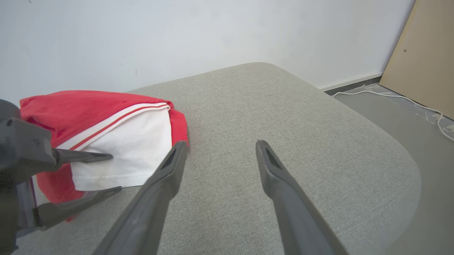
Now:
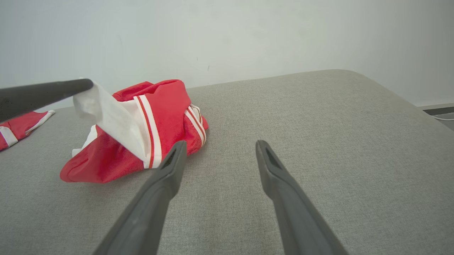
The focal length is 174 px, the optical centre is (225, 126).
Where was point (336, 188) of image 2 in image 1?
[239, 160]
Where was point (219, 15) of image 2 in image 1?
[135, 19]
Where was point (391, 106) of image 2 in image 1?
[290, 87]
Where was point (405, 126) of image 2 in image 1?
[298, 102]
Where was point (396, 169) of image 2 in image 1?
[287, 136]
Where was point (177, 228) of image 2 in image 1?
[93, 229]
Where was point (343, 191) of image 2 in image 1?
[245, 161]
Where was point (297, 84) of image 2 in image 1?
[216, 79]
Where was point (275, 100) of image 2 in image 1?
[194, 95]
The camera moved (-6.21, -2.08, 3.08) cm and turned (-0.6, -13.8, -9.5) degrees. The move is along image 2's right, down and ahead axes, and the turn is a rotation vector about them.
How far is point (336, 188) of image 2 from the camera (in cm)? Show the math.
Match in image 1: (239, 160)
Lens distortion: small
Corrected for the turn = (239, 160) rotated by (0.6, 13.8, 9.5) degrees = (277, 165)
Disparity in x = 277 - 336 = -59 px
Pixels from centre = 277 - 225 = 52 px
Depth = (focal length × move right - pixels from centre × move ahead) / disparity = (174 × (-6.21) - 52 × 3.08) / (-59) = (-1080.54 - 160.16) / (-59) = -1240.7 / (-59) = 21.0 cm
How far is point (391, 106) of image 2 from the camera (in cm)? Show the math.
Match in image 1: (290, 87)
Lens distortion: too large to triangulate
Depth by eye ≈ 31.0 cm
